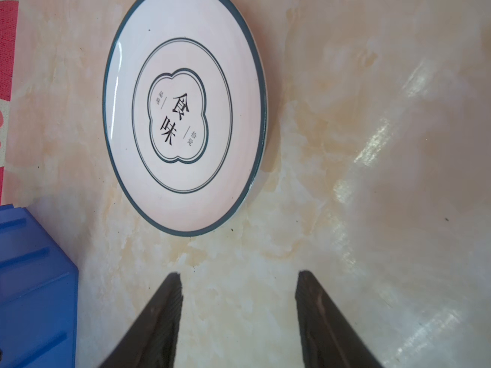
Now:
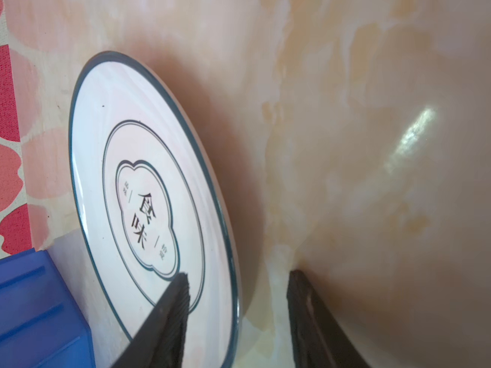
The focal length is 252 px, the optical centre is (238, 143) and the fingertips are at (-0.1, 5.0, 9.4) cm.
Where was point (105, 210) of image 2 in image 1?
[132, 124]
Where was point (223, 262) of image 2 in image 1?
[252, 121]
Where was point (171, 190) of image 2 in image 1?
[208, 84]
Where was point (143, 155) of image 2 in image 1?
[184, 64]
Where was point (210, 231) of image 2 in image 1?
[242, 101]
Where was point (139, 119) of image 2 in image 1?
[184, 36]
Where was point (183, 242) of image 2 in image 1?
[213, 123]
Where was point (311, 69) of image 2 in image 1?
out of view
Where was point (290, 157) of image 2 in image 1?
[302, 41]
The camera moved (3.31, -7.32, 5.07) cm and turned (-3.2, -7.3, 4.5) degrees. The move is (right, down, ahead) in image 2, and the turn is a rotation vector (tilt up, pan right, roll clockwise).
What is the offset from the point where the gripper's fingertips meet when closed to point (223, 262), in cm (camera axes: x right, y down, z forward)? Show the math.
Same point in image 1: (252, 121)
Lens distortion: small
With the camera's turn undone = (252, 121) rotated by (3.2, 7.3, -4.5) degrees = (282, 104)
Shift in y = 104 − 262 = -158 px
Pixels from centre = 104 − 143 = -39 px
Depth = (focal length × move down − pixels from centre × move ahead) / shift = (252 × (-7.32) − (-39) × 5.07) / (-158) = (-1844.64 − (-197.73)) / (-158) = -1646.91 / (-158) = 10.4 cm
Right of the camera ≈ -0.6 cm
Down from the camera ≈ 4.6 cm
From the fingertips = (right, down, depth) − fingertips = (-0.6, 4.6, 10.4) − (-0.1, 5.0, 9.4) = (-0.5, -0.4, 1.0) cm
Would the fingertips close on that exact spot? maybe
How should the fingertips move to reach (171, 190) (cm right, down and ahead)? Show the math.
Same point in image 1: (208, 84)
Lens distortion: small
With the camera's turn undone = (208, 84) rotated by (3.2, 7.3, -4.5) degrees = (235, 71)
Shift in y = 71 − 190 = -119 px
Pixels from centre = 71 − 143 = -72 px
Depth = (focal length × move down − pixels from centre × move ahead) / shift = (252 × (-7.32) − (-72) × 5.07) / (-119) = (-1844.64 − (-365.04)) / (-119) = -1479.6 / (-119) = 12.4 cm
Right of the camera = (x − centre x) × depth / focal length = (171 − 238) × 12.4 / 252 = -3.3 cm
Down from the camera = (y − centre y) × depth / focal length = (190 − 143) × 12.4 / 252 = 2.3 cm
From the fingertips = (right, down, depth) − fingertips = (-3.3, 2.3, 12.4) − (-0.1, 5.0, 9.4) = (-3.2, -2.7, 3.0) cm
Would the fingertips close on that exact spot? no
